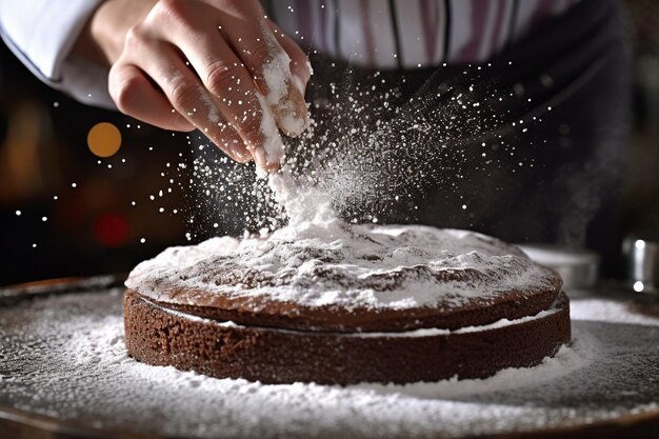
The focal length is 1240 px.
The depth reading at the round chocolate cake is 616 mm.
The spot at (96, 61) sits 923 mm from the camera.
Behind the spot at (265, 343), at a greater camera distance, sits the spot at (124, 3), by 251 mm.
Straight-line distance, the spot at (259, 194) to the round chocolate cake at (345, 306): 144 mm.
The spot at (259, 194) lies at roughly 738 mm from the camera.
